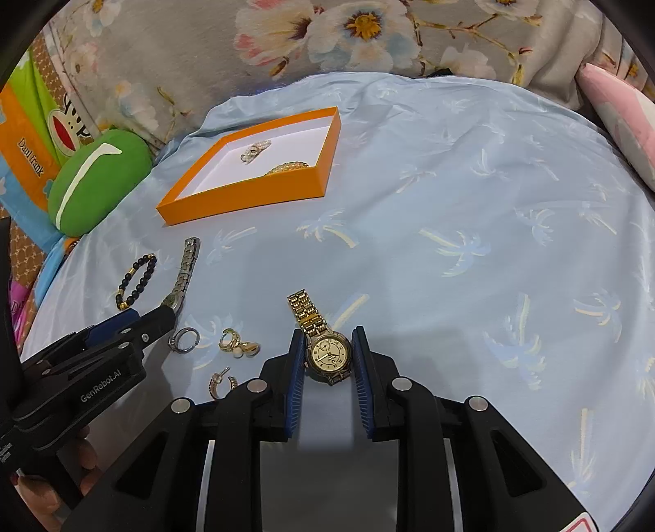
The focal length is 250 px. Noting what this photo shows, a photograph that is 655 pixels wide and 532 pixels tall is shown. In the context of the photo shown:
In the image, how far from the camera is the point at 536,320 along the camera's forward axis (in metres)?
0.106

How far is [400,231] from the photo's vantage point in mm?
170

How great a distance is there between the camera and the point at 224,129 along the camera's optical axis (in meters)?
0.434

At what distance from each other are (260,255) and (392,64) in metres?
0.490

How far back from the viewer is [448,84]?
326 mm

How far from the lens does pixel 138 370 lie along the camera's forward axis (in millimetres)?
90

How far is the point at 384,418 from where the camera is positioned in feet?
0.219

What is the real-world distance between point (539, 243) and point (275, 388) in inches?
7.47

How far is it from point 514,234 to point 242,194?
9.24 inches

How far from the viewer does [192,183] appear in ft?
1.002

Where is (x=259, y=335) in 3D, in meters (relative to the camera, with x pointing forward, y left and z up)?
(0.143, 0.041, -0.035)

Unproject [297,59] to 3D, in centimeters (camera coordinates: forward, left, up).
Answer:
(37.6, 6.6, 44.0)

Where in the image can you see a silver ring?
(184, 339)

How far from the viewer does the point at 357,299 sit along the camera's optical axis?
144mm

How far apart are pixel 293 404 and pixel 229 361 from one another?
0.076m

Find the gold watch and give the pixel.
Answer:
(328, 354)

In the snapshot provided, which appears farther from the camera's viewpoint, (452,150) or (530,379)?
(452,150)

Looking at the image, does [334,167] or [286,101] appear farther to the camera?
[286,101]
